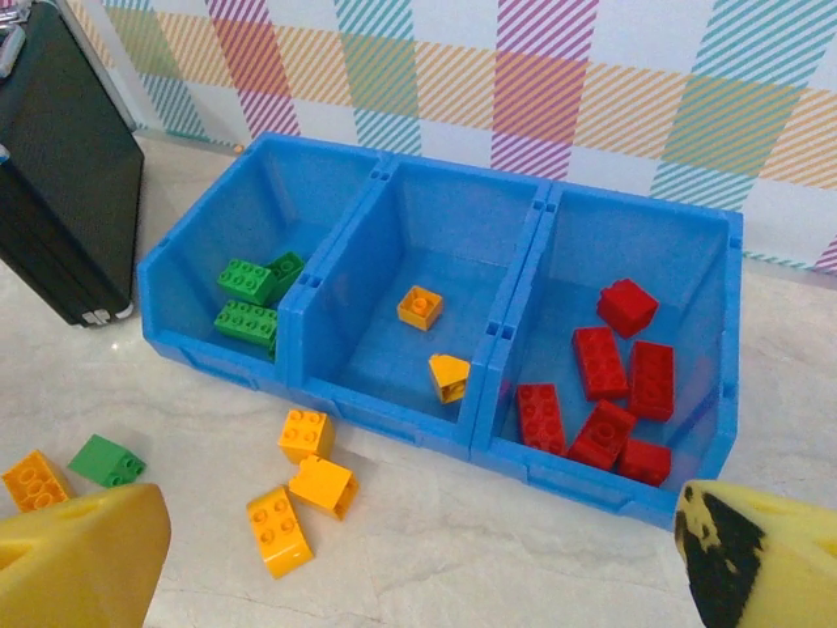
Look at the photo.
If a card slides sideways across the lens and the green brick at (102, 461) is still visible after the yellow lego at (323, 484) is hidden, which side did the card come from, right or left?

Right

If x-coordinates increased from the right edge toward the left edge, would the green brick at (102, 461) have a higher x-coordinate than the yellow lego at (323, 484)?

Yes

